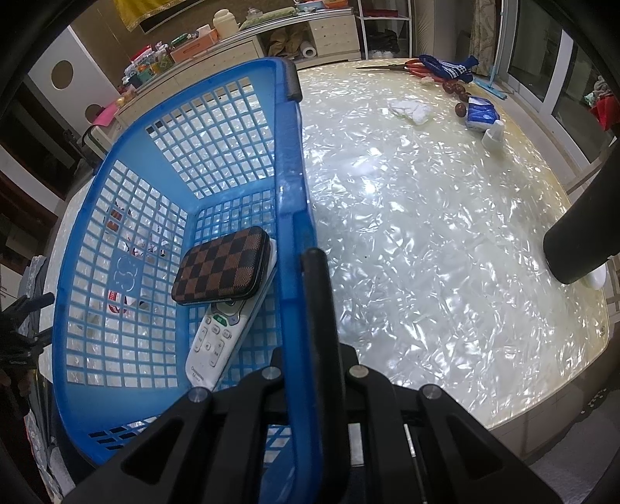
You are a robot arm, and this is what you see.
Prompt: Tell me whether the spot at pixel (280, 403) is closer to the camera than the spot at pixel (484, 118).
Response: Yep.

Prompt: From where this photo was taken, how far away is the spot at pixel (351, 180)?
Response: Approximately 234 mm.

Prompt: 400 mm — is the spot at pixel (329, 212) closer than that to the camera?
Response: Yep.

Prompt: Which is closer to the camera if you compare the spot at pixel (280, 379) and the spot at pixel (343, 186)?
Response: The spot at pixel (280, 379).

